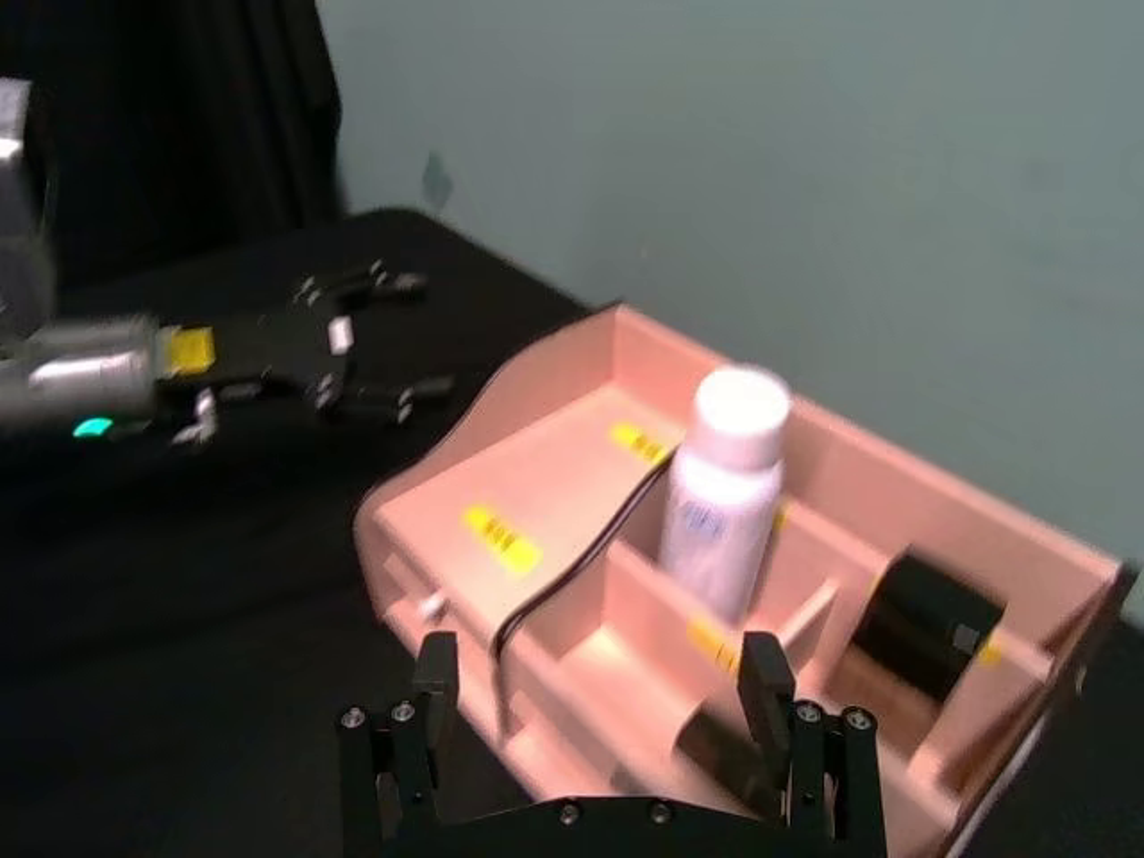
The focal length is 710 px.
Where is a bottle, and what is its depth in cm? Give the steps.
Location: (724, 481)
Opposite edges: (668, 478), (776, 503)
Size in the image = √((776 − 668)² + (503 − 478)²) = 111 px
True size ≈ 4.3 cm
Depth = focal length × true size / size in the image = 710 × 4.3 / 111 = 27.5 cm
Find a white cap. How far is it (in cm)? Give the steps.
Location: (740, 412)
Opposite edges: (728, 467), (750, 367)
Size in the image = √((750 − 728)² + (467 − 367)²) = 102 px
True size ≈ 4.0 cm
Depth = focal length × true size / size in the image = 710 × 4.0 / 102 = 27.8 cm
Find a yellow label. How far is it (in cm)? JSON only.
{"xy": [519, 555], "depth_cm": 33.7}
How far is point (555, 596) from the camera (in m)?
0.30
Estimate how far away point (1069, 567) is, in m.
0.27
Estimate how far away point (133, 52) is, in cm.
82.4
